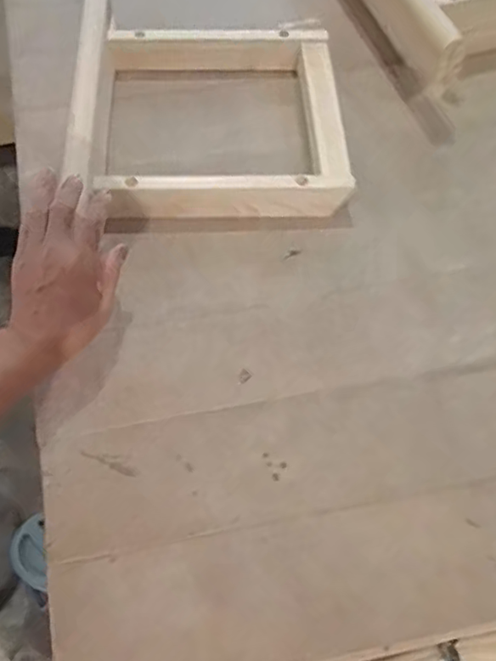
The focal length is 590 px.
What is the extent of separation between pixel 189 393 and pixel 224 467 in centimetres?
8.6

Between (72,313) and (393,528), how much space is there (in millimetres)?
347

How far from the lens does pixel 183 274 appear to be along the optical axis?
0.66 metres

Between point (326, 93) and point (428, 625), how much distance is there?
2.046 ft

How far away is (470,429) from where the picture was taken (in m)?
0.57

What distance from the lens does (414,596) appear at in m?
0.48

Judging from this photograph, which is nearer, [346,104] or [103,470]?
[103,470]

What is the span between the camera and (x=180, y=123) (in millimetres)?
794

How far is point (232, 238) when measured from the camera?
2.298ft

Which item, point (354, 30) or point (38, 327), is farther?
point (354, 30)

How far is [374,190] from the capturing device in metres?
0.75

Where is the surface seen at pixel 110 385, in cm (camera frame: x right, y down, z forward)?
(-13.9, 5.6, 58.5)

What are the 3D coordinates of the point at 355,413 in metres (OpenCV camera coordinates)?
(0.105, 0.083, 0.578)

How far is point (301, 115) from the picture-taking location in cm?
81.9

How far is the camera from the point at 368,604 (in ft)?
1.55

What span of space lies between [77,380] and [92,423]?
0.171ft

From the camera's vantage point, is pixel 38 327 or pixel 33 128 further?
pixel 33 128

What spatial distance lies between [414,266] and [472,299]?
0.07 meters

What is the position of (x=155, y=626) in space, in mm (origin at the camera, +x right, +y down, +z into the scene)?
(-76, 243, 453)

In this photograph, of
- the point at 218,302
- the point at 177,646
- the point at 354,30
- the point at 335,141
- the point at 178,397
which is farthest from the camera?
the point at 354,30

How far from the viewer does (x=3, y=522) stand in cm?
144.0

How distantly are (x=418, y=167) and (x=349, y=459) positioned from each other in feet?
1.36

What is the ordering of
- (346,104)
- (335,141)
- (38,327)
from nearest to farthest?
(38,327) < (335,141) < (346,104)
